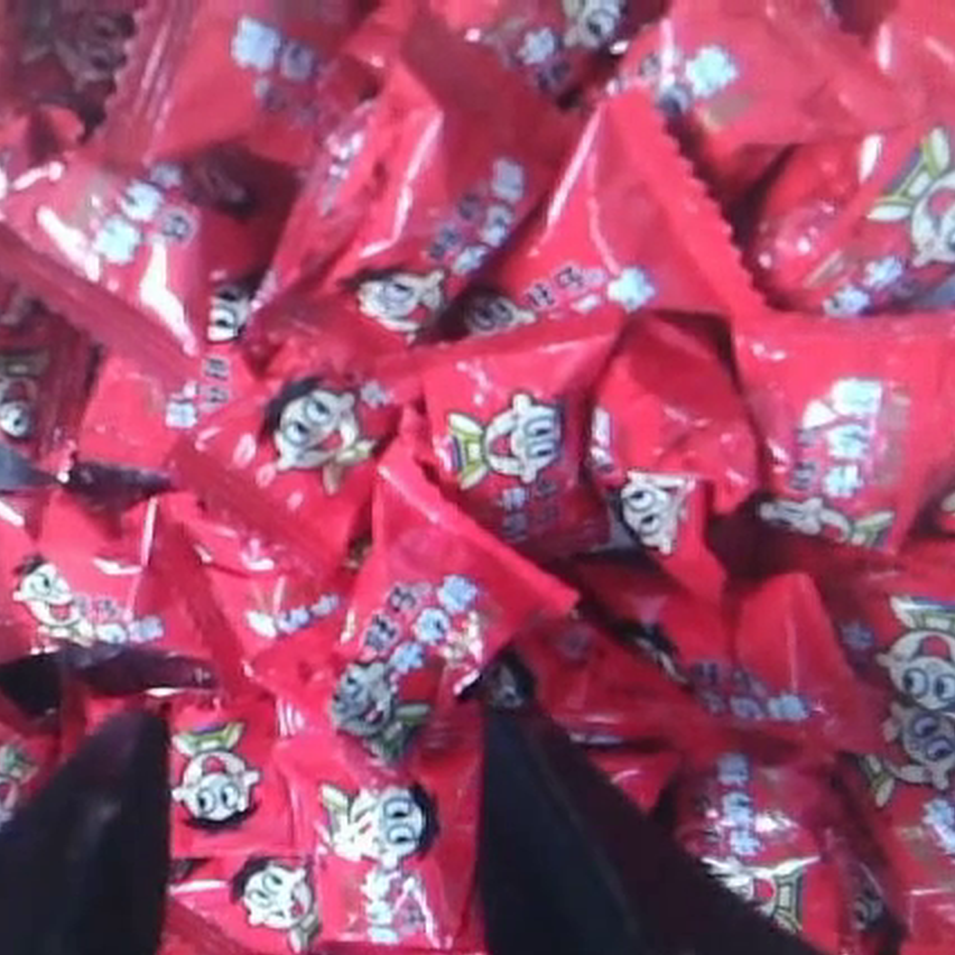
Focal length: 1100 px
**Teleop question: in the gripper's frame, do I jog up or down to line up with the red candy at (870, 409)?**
up

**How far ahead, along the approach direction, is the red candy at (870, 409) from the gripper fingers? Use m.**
0.022

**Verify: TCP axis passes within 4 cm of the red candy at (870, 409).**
no

